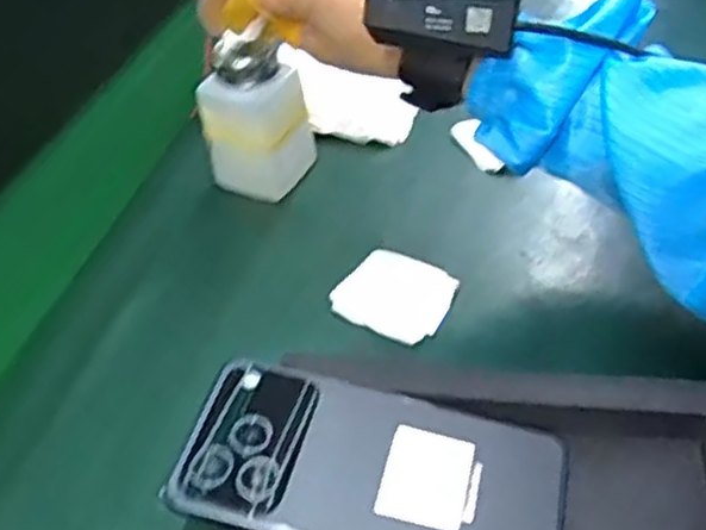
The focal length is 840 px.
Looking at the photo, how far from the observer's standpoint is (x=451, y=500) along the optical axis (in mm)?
366

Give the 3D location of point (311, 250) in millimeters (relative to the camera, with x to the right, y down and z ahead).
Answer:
(-25, -10, 533)

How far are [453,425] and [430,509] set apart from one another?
0.042 meters

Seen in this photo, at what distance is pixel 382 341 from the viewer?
46.5cm

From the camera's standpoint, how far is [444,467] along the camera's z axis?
1.237 ft

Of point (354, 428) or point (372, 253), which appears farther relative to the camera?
point (372, 253)

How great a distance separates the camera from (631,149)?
366mm

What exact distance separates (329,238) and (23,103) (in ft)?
2.662

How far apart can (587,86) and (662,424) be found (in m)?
0.159

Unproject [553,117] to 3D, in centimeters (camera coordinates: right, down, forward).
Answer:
(9.5, -7.0, 38.6)

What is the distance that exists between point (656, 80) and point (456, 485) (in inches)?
7.92

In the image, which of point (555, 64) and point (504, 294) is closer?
point (555, 64)

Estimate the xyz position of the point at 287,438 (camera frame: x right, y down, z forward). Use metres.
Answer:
(-0.027, 0.074, 0.379)

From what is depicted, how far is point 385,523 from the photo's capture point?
0.359 metres

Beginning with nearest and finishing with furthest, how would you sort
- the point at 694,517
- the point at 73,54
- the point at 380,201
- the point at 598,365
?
the point at 694,517, the point at 598,365, the point at 380,201, the point at 73,54

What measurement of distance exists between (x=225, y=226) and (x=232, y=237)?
0.010 meters

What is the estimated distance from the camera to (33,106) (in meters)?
1.197

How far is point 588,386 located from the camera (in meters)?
0.399

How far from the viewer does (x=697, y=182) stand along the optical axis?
35.2 cm

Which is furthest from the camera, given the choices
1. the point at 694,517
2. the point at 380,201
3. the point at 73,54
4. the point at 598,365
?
the point at 73,54

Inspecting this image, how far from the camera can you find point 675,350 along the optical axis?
46.9 cm

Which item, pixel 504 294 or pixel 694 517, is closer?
pixel 694 517

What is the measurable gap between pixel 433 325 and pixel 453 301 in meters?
0.021
